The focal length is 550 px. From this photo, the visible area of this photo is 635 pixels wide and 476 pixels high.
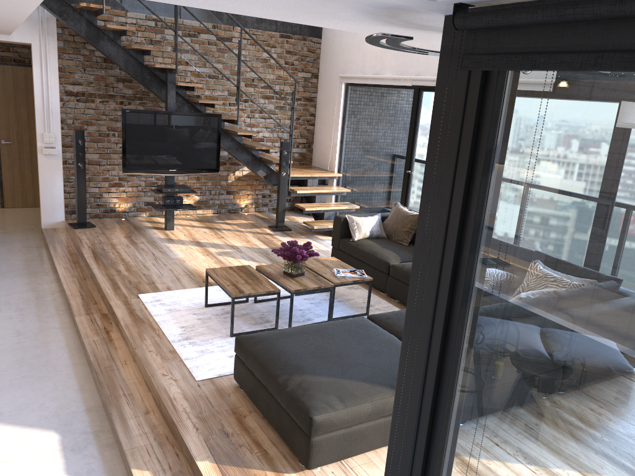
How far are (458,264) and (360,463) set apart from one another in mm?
1977

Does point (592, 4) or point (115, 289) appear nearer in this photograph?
point (592, 4)

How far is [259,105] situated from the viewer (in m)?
7.11

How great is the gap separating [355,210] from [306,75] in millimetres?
2233

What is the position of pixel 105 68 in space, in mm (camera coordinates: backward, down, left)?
(-6961, -2254, 2681)

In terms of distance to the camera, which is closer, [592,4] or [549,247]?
[592,4]

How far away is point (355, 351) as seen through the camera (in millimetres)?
3323

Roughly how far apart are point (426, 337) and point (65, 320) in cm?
421

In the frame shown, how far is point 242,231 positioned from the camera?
7.37 m

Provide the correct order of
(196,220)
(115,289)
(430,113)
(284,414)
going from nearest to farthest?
1. (284,414)
2. (115,289)
3. (430,113)
4. (196,220)

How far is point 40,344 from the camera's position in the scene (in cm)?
431

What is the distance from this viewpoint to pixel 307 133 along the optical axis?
866 centimetres

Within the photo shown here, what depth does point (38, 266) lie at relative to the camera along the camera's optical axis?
19.7ft

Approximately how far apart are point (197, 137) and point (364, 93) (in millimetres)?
2408

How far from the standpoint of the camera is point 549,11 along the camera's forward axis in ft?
2.92

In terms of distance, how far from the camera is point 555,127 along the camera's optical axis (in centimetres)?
105

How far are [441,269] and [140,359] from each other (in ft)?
9.87

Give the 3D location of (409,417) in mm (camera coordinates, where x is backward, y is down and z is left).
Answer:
(-1430, 445, -240)

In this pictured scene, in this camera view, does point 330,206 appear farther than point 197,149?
Yes

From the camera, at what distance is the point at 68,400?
3.61 m

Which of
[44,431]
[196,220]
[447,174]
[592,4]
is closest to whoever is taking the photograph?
[592,4]

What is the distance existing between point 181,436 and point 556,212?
2.55m

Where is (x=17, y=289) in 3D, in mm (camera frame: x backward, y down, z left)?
(-5351, 416, 2918)
